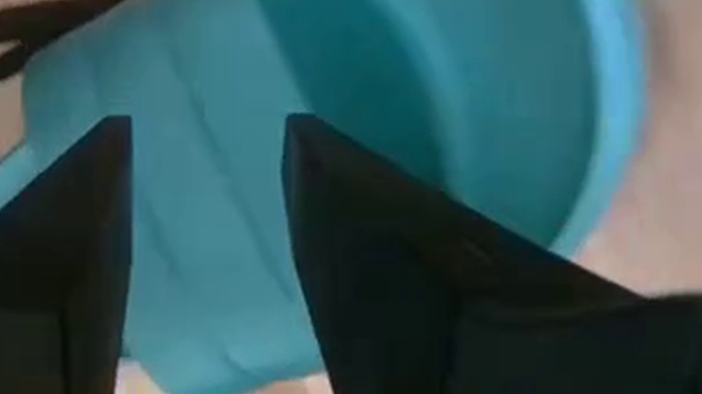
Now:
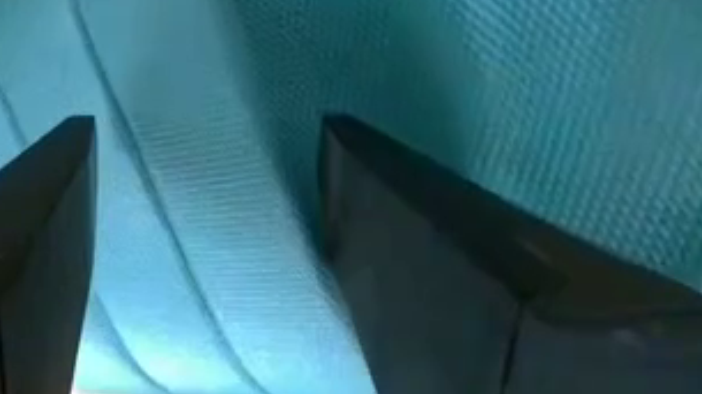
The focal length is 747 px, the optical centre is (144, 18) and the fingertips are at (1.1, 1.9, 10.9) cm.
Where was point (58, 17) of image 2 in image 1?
[167, 84]
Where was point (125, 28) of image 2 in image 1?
[222, 87]
